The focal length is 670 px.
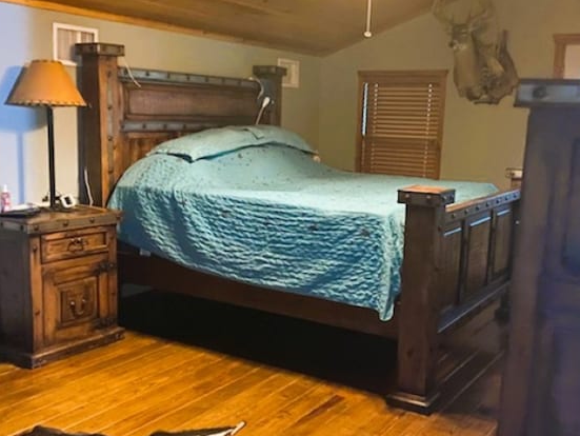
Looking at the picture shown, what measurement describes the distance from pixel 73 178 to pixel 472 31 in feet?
10.3

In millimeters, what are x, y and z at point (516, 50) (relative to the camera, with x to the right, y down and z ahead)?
(1743, -1293, 5096)

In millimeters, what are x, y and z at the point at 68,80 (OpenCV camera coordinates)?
(-1140, -709, 3456)

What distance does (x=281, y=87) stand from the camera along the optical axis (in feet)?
17.3

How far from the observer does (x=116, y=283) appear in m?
3.66

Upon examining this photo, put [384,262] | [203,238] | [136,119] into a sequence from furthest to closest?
[136,119]
[203,238]
[384,262]

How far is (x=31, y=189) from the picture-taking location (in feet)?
12.1

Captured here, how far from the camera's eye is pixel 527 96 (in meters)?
1.37

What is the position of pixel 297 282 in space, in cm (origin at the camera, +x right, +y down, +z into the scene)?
(3, 30, 313)

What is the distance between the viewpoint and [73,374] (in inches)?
126

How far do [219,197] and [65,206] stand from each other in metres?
0.91

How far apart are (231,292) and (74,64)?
63.3 inches

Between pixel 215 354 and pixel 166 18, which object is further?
pixel 166 18

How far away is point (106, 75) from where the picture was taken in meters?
3.82

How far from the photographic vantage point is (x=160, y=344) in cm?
366

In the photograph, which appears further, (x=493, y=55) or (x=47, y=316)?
(x=493, y=55)

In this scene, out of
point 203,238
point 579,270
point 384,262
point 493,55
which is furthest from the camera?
point 493,55

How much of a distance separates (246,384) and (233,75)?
256 cm

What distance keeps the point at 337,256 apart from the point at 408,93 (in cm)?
299

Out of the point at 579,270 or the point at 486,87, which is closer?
the point at 579,270

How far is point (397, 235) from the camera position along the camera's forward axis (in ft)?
9.56

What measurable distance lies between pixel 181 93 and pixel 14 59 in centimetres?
113

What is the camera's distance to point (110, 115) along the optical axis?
12.7ft
